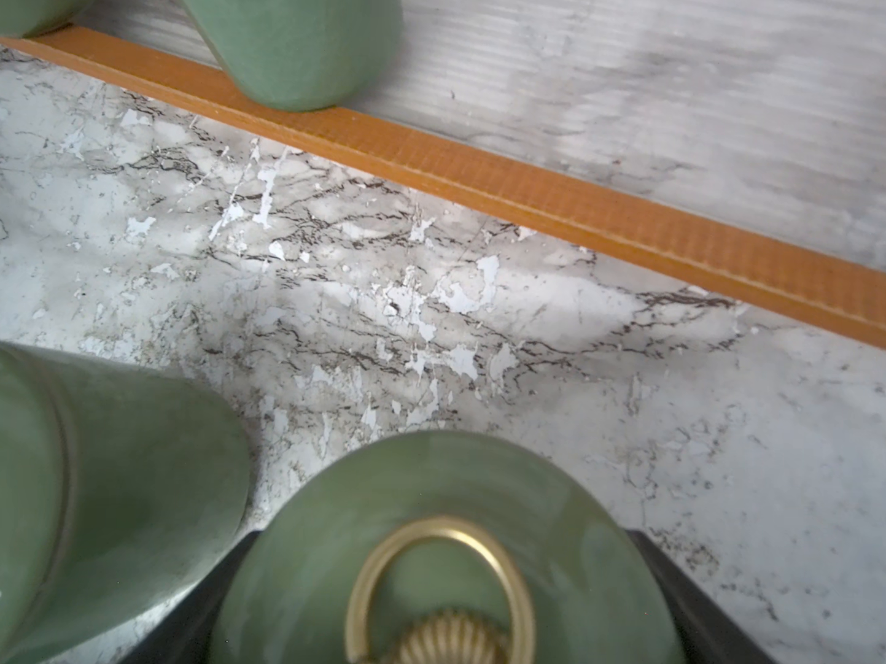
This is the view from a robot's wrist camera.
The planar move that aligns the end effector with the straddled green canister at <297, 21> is 2 in left and 4 in up.
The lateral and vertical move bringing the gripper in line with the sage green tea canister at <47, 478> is 3 in left and 1 in up.
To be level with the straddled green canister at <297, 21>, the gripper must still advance 4 in.
